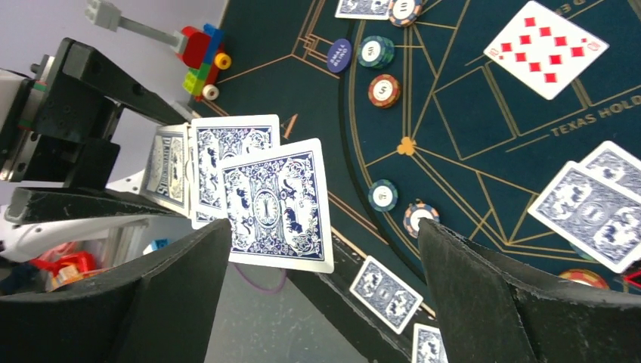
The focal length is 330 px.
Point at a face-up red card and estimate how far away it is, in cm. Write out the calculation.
Pixel: (546, 47)
Opposite edges: (509, 21), (579, 73)
Size in the image = sqrt((579 - 509)^2 + (73 - 21)^2) = 87 px
Real size: about 8.8 cm
Distance from the camera = focal length * real size / size in the image = 330 * 8.8 / 87 = 33.4 cm
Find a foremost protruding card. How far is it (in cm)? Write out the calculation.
Pixel: (274, 205)
Opposite edges: (268, 149), (283, 268)
Size in the image = sqrt((283 - 268)^2 + (268 - 149)^2) = 120 px
Real size: about 6.2 cm
Distance from the camera = focal length * real size / size in the image = 330 * 6.2 / 120 = 17.1 cm
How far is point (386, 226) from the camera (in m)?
0.429
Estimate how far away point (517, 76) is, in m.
0.340
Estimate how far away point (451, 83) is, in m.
0.380
